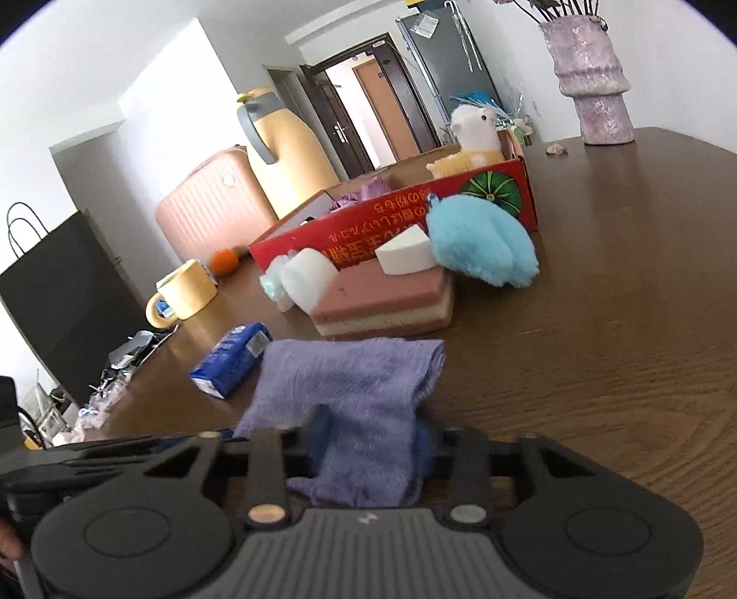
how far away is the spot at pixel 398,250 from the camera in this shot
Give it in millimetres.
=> 234 mm
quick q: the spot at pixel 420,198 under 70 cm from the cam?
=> yes
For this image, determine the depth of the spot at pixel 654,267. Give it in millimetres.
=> 174 mm
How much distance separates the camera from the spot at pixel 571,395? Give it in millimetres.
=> 142 mm
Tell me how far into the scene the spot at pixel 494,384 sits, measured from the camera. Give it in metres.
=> 0.17 m
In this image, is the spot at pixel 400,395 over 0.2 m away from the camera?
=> no
